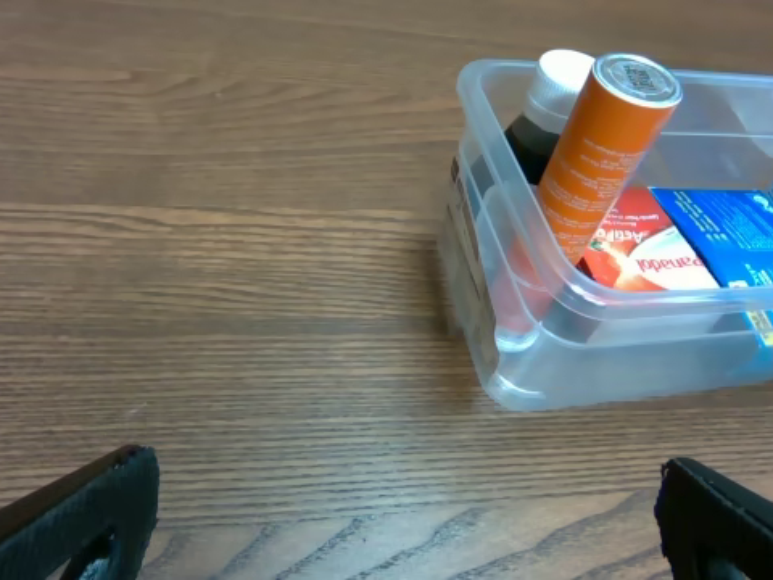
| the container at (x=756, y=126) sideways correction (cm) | right 18.8 |
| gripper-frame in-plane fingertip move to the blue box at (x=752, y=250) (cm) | right 18.6 and down 3.1 |
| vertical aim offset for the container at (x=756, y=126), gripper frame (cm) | up 2.9 |
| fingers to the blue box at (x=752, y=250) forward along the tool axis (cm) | 19.0 |
